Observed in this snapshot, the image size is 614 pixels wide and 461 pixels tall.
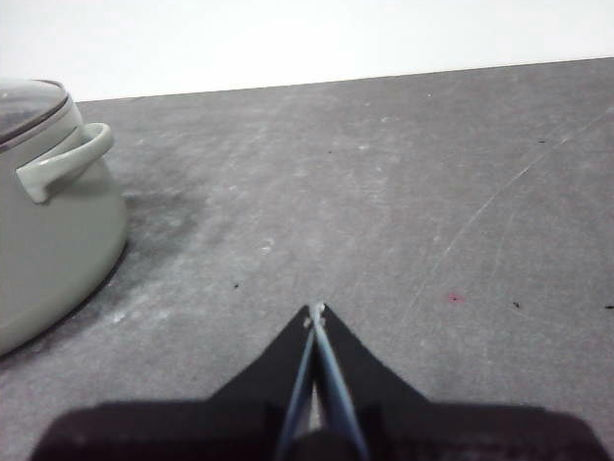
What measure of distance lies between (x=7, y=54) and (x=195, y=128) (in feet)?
1.688

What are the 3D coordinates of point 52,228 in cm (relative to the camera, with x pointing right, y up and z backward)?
(-16.6, 0.1, -29.3)

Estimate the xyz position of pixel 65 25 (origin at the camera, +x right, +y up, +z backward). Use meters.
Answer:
(-0.439, 0.374, -0.815)

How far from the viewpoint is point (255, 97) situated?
2.439 feet

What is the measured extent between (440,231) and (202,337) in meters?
0.200

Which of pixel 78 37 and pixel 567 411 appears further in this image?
pixel 78 37

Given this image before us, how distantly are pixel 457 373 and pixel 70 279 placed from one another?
0.851 ft

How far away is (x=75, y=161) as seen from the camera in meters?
0.277

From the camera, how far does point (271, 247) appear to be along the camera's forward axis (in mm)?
376

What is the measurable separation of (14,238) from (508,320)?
306 millimetres

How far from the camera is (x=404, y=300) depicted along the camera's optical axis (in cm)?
29.9

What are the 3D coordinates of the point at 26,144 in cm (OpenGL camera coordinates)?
(-17.3, 5.3, -27.8)

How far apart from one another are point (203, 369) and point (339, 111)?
1.465 ft

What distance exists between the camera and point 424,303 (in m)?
0.294

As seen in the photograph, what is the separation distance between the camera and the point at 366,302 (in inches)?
11.93

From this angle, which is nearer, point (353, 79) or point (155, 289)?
point (155, 289)

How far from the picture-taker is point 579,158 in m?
0.418

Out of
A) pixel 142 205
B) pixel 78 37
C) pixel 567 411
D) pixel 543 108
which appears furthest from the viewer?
pixel 78 37

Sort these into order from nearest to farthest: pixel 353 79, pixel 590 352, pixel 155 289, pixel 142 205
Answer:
pixel 590 352
pixel 155 289
pixel 142 205
pixel 353 79

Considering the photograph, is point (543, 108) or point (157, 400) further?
point (543, 108)

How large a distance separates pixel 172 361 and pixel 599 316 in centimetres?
26.4

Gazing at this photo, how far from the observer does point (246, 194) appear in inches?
18.19

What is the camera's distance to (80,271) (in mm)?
316
